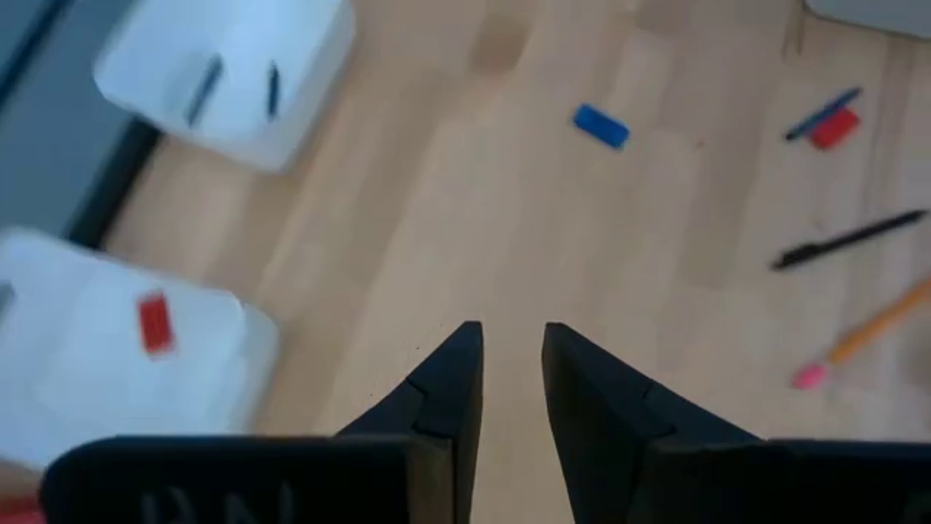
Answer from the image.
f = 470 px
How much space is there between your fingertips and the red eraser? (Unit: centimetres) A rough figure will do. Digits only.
39
